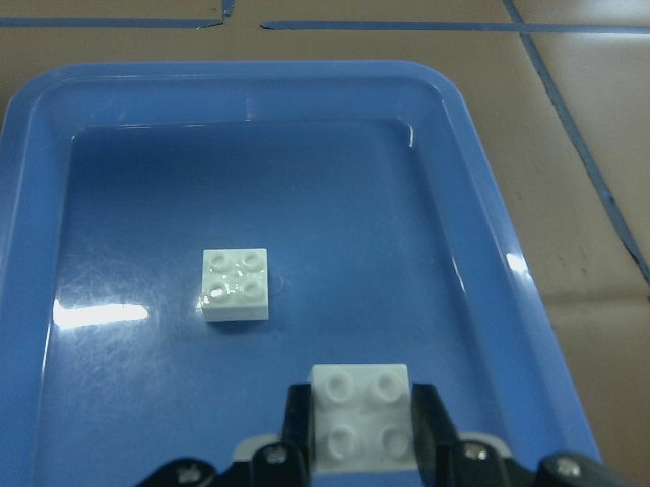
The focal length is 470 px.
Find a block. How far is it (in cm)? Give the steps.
Pixel: (236, 276)
Edge pixels: (234, 249), (234, 320)
Apparent size = 320 − 249 = 71 px
Actual size ≈ 3.6 cm
Distance from the camera = focal length × actual size / apparent size = 470 × 3.6 / 71 = 23.8 cm
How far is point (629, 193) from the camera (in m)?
0.320
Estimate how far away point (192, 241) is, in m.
0.262
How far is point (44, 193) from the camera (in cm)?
25.3
